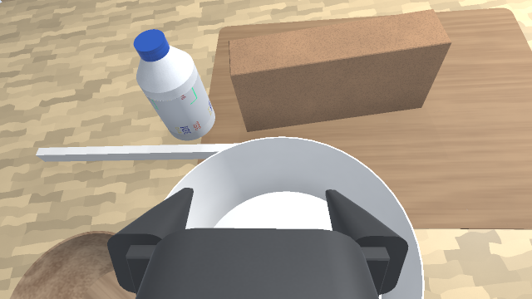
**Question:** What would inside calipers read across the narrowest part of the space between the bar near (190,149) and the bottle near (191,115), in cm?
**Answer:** about 1.6 cm

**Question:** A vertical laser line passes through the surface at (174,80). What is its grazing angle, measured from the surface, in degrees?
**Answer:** about 34 degrees

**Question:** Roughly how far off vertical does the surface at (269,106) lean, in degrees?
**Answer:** about 0 degrees

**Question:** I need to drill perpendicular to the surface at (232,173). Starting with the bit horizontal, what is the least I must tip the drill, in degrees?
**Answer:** about 5 degrees

